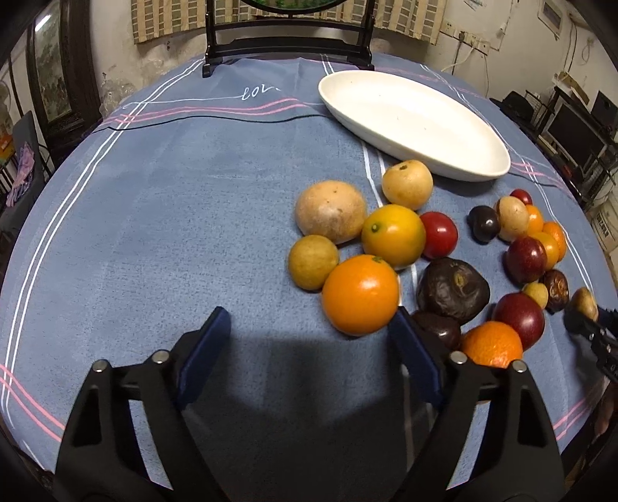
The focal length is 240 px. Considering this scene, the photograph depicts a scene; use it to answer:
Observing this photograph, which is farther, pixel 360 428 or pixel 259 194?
pixel 259 194

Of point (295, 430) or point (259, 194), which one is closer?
point (295, 430)

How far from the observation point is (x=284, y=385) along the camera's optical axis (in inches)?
3.93

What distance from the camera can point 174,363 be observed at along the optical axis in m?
0.07

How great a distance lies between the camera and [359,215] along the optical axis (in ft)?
0.44

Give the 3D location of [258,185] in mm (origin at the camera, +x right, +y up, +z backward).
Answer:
(-38, 44, -171)

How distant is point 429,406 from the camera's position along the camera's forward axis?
3.65 inches

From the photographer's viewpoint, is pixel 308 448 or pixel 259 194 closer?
pixel 308 448

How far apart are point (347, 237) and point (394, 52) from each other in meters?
1.23

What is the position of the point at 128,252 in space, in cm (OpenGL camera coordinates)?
(-12.5, -0.5, -13.1)

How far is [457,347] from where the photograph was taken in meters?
0.09

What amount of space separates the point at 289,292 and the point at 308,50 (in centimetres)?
52.7

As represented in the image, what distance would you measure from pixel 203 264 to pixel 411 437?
0.500 ft

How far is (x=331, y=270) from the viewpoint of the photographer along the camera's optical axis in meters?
0.12

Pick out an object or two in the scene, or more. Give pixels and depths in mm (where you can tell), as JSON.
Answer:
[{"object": "large orange", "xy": [361, 295], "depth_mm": 97}, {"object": "small dark fruit", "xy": [438, 328]}, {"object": "empty white oval plate", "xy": [484, 170]}]

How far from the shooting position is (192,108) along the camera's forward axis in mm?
241

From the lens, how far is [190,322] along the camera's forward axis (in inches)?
4.42

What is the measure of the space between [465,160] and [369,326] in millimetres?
237
